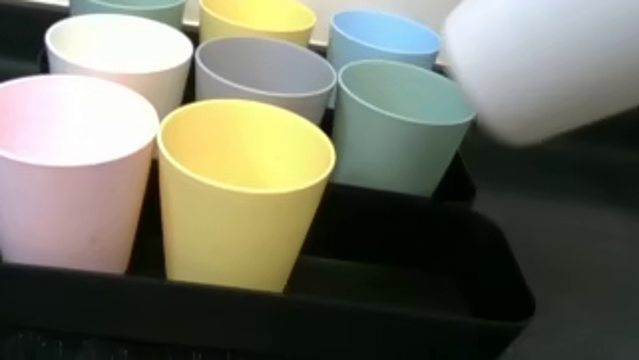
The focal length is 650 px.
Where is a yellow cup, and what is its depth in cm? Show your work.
Pixel: (243, 154)
Edge pixels: (230, 285), (251, 102)
Apparent size = √((251 − 230)² + (285 − 102)²) = 184 px
True size ≈ 8.5 cm
Depth = focal length × true size ÷ apparent size = 650 × 8.5 ÷ 184 = 30.0 cm
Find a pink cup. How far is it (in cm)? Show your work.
Pixel: (62, 128)
Edge pixels: (47, 265), (66, 75)
Apparent size = √((66 − 47)² + (265 − 75)²) = 191 px
True size ≈ 8.5 cm
Depth = focal length × true size ÷ apparent size = 650 × 8.5 ÷ 191 = 28.9 cm
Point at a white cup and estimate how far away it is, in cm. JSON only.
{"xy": [616, 14], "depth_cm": 18.4}
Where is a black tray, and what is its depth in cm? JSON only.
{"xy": [430, 277], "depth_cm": 35.4}
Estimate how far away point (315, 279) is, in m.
0.338
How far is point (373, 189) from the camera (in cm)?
32.9
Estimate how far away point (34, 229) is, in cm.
25.7
